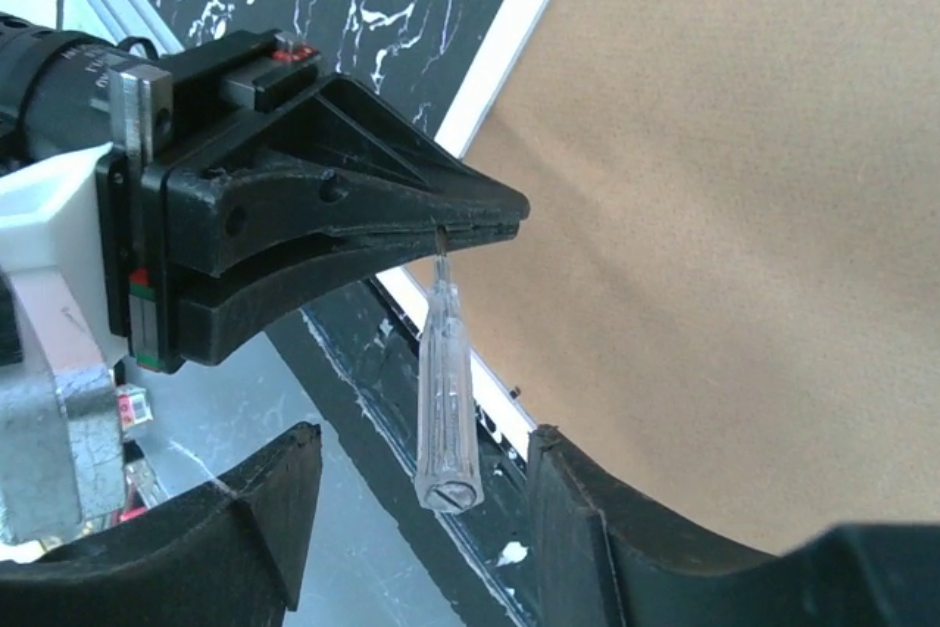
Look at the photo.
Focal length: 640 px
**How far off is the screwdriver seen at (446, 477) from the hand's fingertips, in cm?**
2.6

